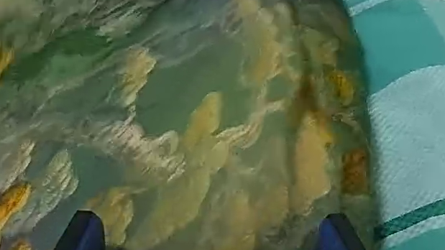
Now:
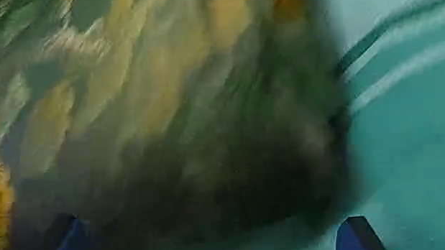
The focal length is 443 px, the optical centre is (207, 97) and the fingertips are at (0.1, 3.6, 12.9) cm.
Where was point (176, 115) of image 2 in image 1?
out of view
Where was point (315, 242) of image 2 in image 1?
out of view
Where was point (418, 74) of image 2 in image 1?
out of view
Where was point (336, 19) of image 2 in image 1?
[385, 180]
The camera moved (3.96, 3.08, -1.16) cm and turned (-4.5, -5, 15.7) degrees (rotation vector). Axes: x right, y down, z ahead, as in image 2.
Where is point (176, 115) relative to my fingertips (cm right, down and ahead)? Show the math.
Same point in image 1: out of view, so can't triangulate
Depth ≈ 13.5 cm
Right of the camera = (x - centre x) * depth / focal length = (176 - 207) * 13.5 / 443 = -0.9 cm
Down from the camera = (y - centre y) * depth / focal length = (115 - 97) * 13.5 / 443 = 0.5 cm
From the fingertips = (right, down, depth) - fingertips = (-0.9, 0.5, 13.5) - (0.1, 3.6, 12.9) = (-1.0, -3.1, 0.6) cm
Would closing now pinch that exact spot? no
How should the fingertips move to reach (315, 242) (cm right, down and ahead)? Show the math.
Same point in image 1: out of view, so can't triangulate
Depth ≈ 13.8 cm
Right of the camera ≈ 3.6 cm
Down from the camera ≈ 4.8 cm
From the fingertips = (right, down, depth) - fingertips = (3.6, 4.8, 13.8) - (0.1, 3.6, 12.9) = (3.5, 1.2, 0.9) cm
Would closing now pinch that exact spot? maybe
